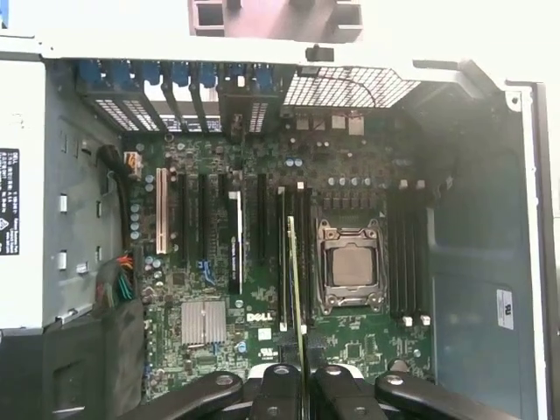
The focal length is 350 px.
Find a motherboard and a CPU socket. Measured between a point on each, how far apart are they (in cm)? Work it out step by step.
Motherboard: at (214, 199), depth ≈ 36.5 cm
CPU socket: at (351, 279), depth ≈ 37.2 cm
Difference across the image ≈ 16.9 cm
Depth difference = 37.2 - 36.5 = 0.7 cm
Total distance = √(difference across the image² + depth difference²) = √(16.9² + 0.7²) = 16.9 cm
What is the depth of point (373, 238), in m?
0.381
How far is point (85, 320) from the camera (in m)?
0.236
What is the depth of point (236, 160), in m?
0.310
